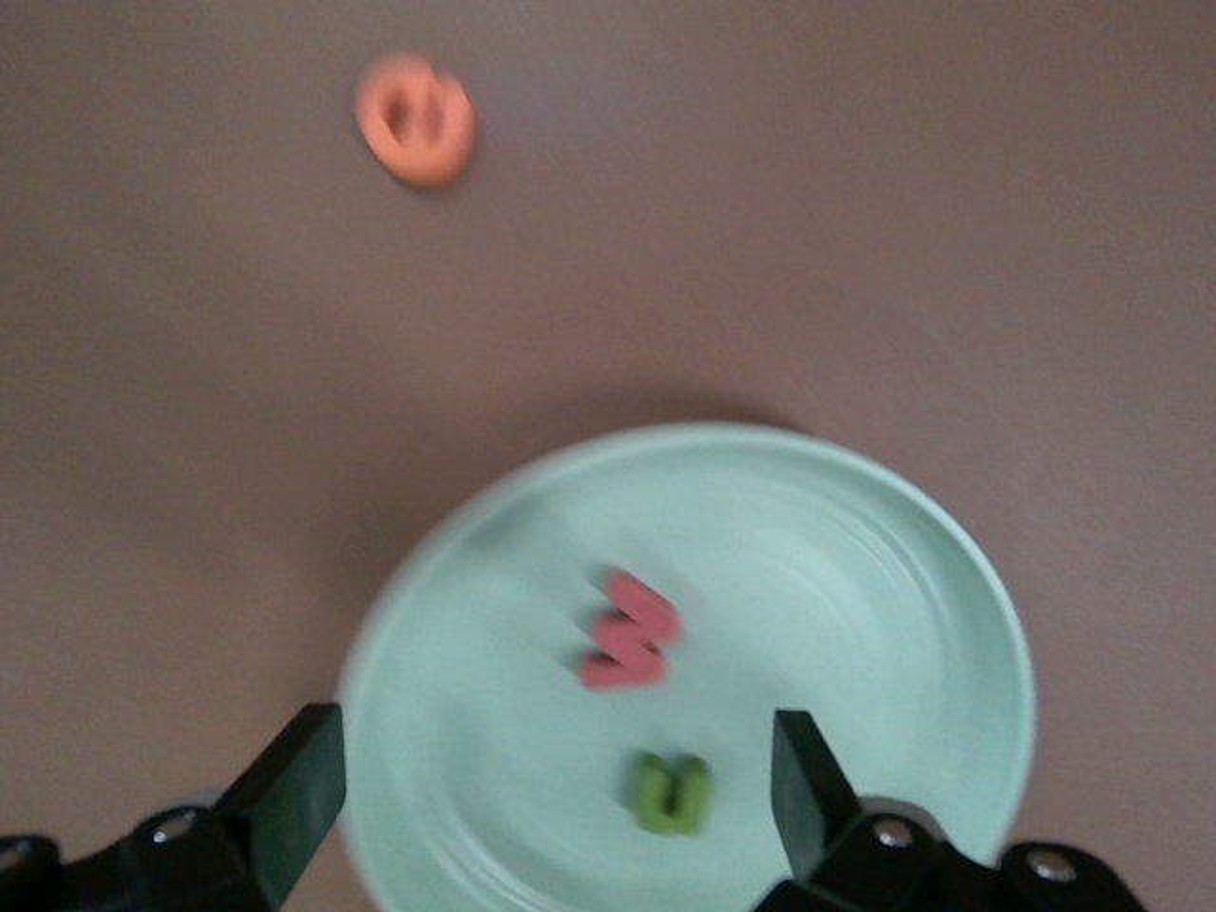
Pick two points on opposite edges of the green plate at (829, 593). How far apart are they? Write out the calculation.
True span: about 18.9 cm
Opposite edges: (348, 667), (1030, 667)
Span in pixels = 1030 - 348 = 682 px
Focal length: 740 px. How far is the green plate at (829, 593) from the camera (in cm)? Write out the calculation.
Depth = focal length * true span / span in pixels = 740 * 18.9 / 682 = 20.5 cm
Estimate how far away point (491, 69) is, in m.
0.184
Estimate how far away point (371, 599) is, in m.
0.214
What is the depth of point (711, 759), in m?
0.232
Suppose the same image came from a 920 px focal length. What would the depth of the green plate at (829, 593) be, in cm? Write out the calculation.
Depth = focal length * true span / span in pixels = 920 * 18.9 / 682 = 25.5 cm
